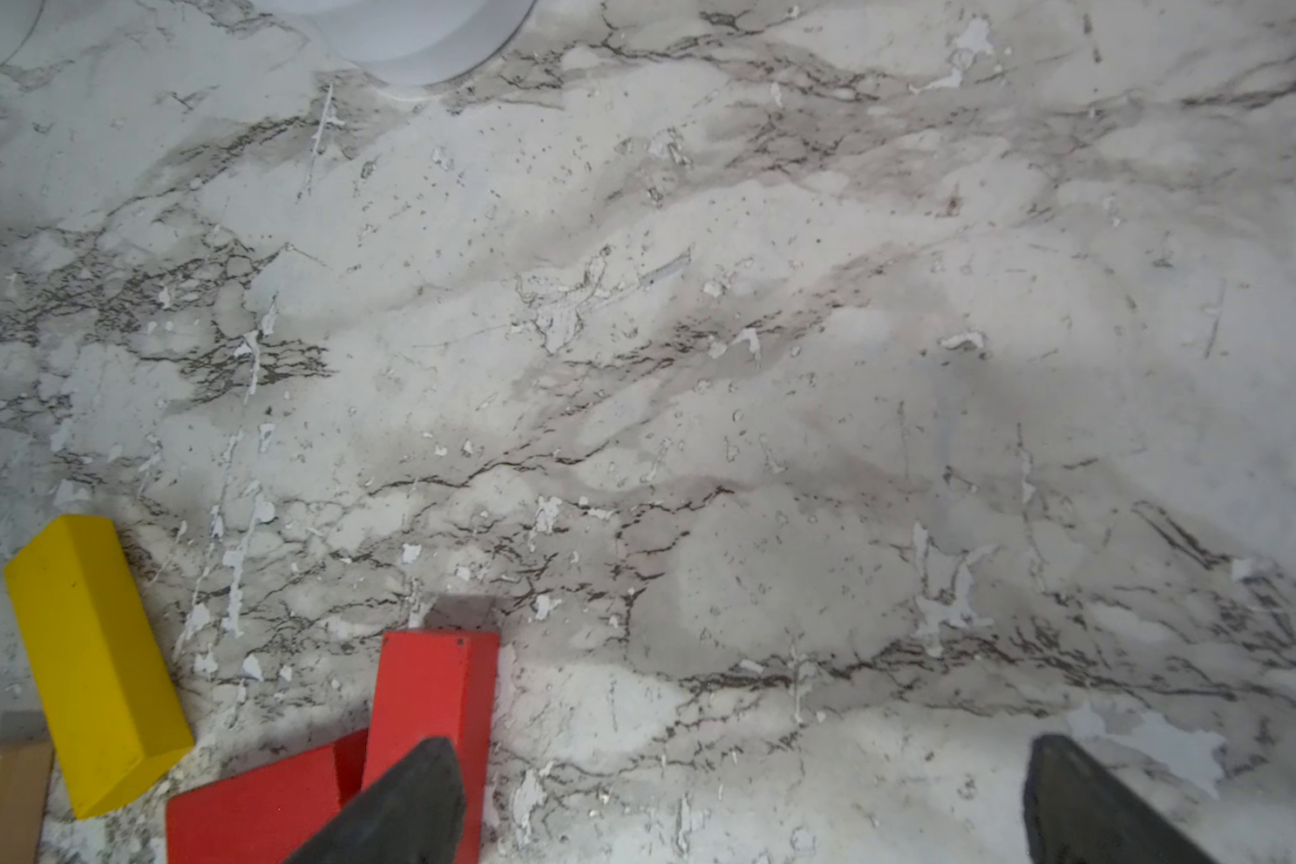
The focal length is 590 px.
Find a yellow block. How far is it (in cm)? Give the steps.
Pixel: (121, 734)
Endpoints: (57, 519), (139, 795)
Size in pixels = √((139 − 57)² + (795 − 519)²) = 288 px
True size ≈ 9.1 cm
Distance from the camera = focal length × true size ÷ size in pixels = 590 × 9.1 ÷ 288 = 18.6 cm
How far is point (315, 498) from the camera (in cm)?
20.1
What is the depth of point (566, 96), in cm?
21.1
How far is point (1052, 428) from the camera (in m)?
0.156
